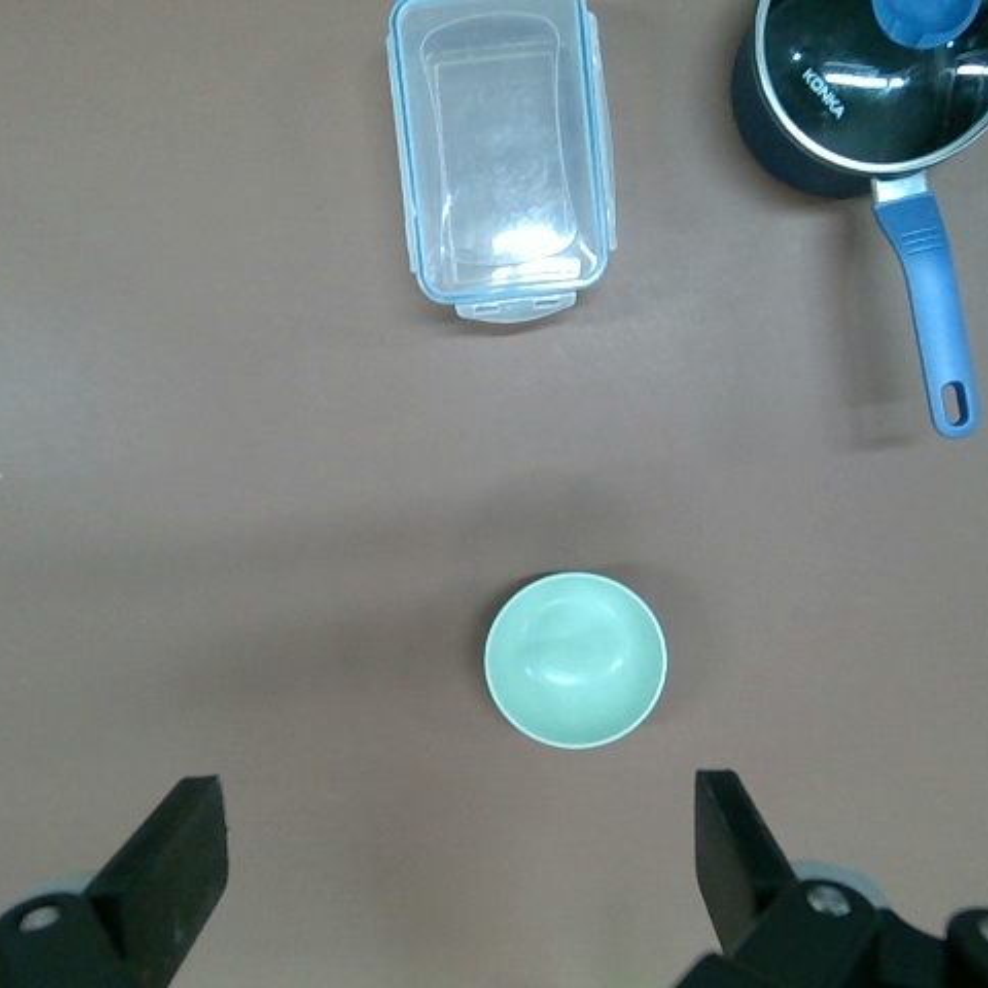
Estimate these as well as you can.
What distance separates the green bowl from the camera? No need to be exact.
632mm
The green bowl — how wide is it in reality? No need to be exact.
136mm
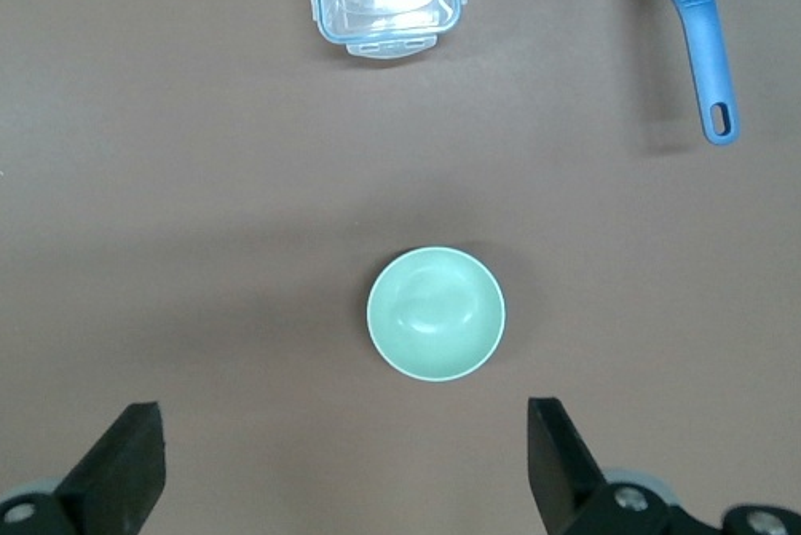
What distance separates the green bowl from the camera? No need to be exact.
647mm
